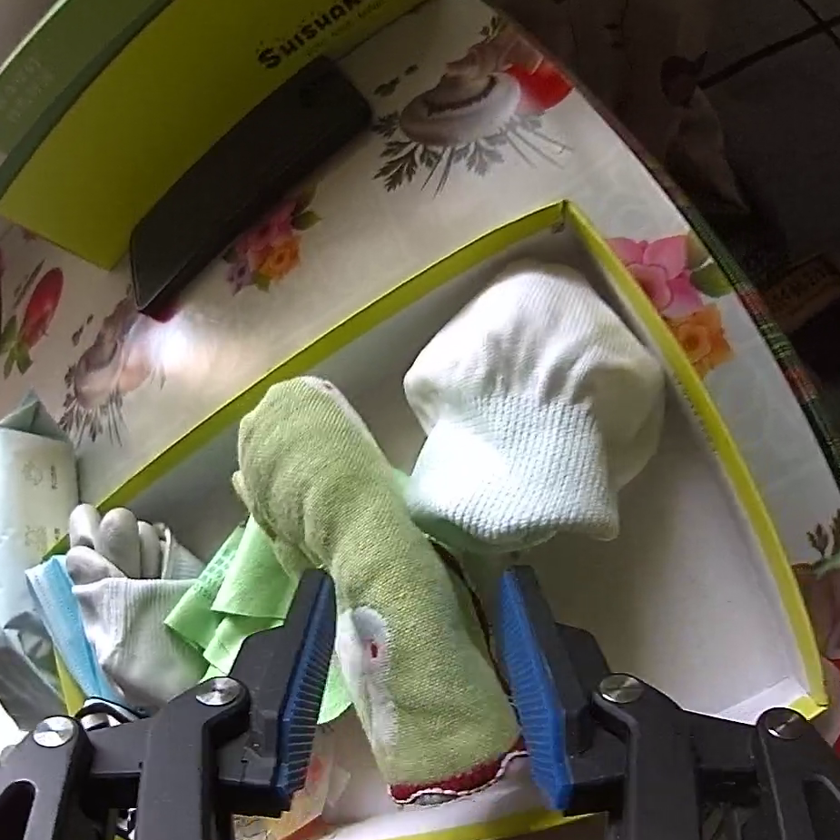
The white sock at column 533, row 404 stays where it is. Does the green sock at column 379, row 540 need to move up or down in the image to get there?
A) up
B) down
-> A
Which direction, right or left, would a robot push the white sock at column 533, row 404 to get it to the green sock at column 379, row 540?
A) left
B) right
-> A
State whether the white sock at column 533, row 404 lies to the right or left of the box at column 760, row 513 as seen in the image.
A) right
B) left
-> B
Is the white sock at column 533, row 404 small enough across to fit between gripper fingers set to 3 cm?
A) Yes
B) No
-> B
